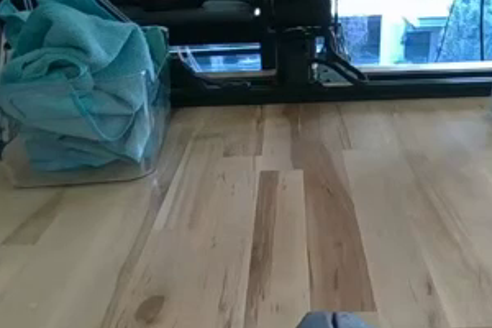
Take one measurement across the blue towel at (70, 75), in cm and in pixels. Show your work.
Actual span ~ 13.6 cm
Opposite edges: (2, 74), (156, 77)
Span in the image = sqrt((156 - 2)**2 + (77 - 74)**2) = 154 px
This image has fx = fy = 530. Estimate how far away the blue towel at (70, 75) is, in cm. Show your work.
Distance = focal length * actual span / span in the image = 530 * 13.6 / 154 = 46.8 cm
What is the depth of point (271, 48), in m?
0.74
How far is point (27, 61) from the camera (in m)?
0.46
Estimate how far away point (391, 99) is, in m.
0.74
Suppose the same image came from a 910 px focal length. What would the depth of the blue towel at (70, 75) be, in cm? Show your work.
Distance = focal length * actual span / span in the image = 910 * 13.6 / 154 = 80.4 cm
